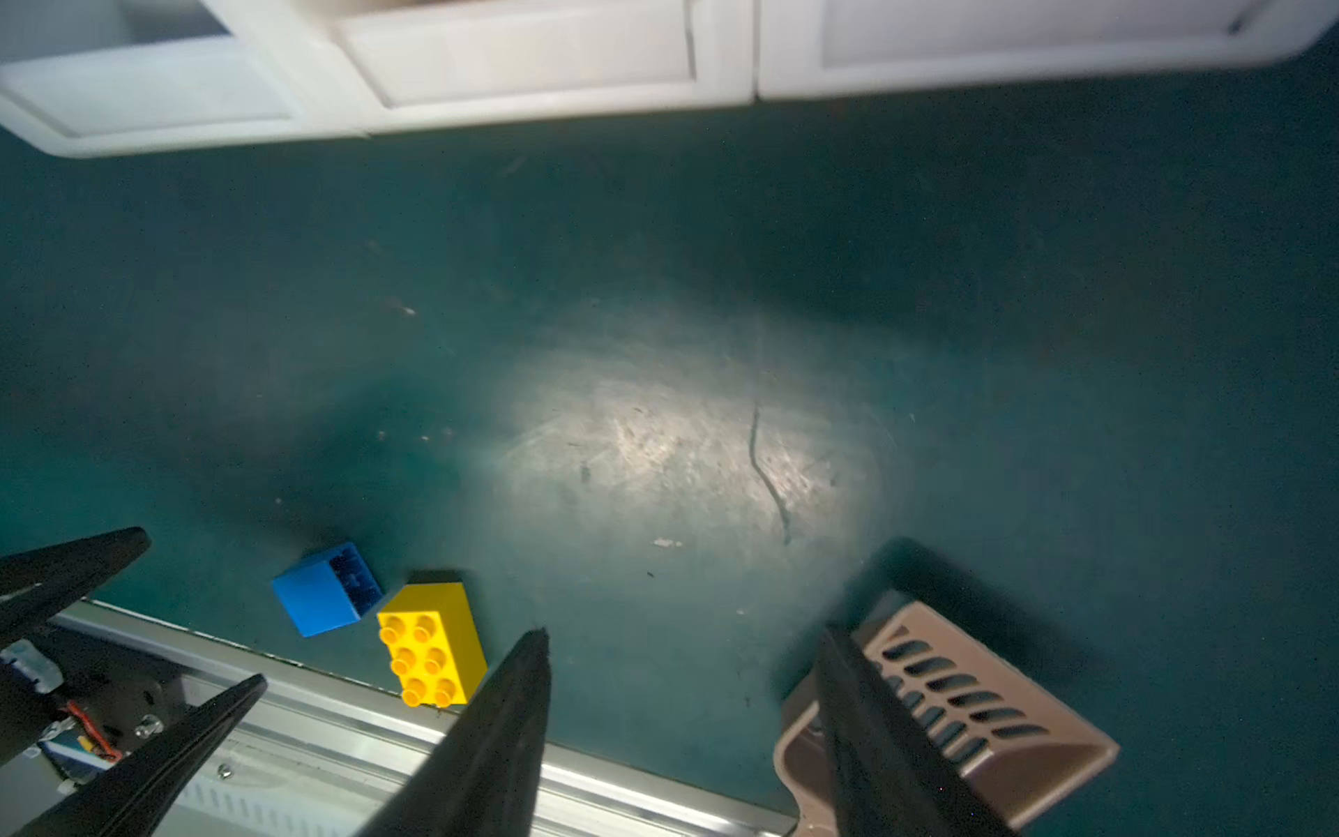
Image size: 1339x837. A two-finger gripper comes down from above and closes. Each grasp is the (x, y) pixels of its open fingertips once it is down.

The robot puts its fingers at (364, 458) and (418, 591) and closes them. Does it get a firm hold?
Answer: No

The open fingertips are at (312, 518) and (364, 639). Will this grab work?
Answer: Yes

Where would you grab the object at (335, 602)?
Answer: [[298, 538], [364, 628]]

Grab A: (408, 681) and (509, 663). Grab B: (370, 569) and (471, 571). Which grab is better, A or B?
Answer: A

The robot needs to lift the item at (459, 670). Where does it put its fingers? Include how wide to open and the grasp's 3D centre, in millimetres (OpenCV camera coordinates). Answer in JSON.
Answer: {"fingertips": [[377, 644], [512, 631]], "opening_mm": 75, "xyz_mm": [-110, 110, 225]}

